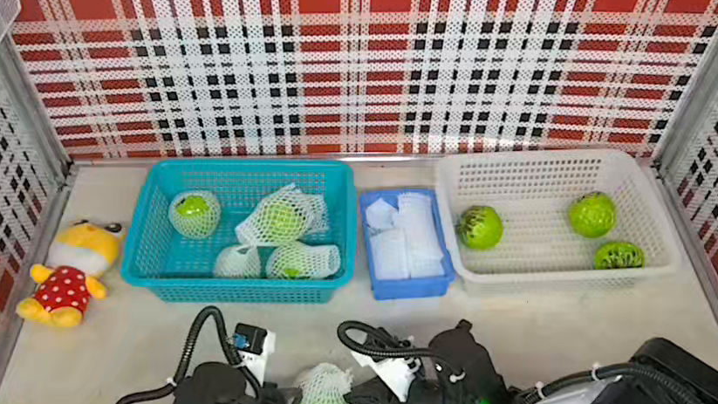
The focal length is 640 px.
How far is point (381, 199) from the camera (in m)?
1.106
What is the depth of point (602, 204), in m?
1.064
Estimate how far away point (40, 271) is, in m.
1.014
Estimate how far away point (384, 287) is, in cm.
101.1
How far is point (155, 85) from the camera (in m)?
1.152
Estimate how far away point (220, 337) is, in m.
0.712
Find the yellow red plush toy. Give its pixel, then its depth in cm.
(86, 250), 103.4 cm
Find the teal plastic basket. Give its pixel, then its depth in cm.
(249, 230), 99.7 cm
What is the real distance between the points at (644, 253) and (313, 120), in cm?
62.8
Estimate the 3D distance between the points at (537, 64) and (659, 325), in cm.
48.3
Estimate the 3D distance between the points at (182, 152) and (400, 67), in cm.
46.5
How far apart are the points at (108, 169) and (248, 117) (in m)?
0.302
